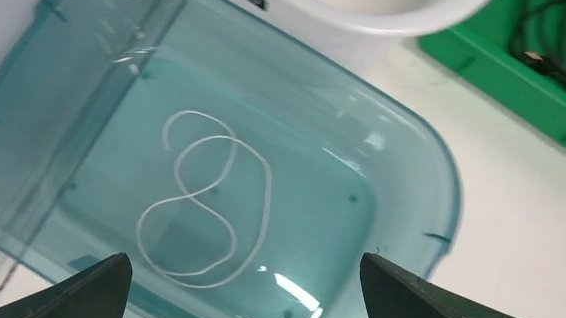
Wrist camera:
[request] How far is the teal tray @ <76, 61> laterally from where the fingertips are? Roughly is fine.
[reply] Left: 0.15 m
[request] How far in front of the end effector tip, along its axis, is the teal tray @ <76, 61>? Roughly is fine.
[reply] 0.24 m
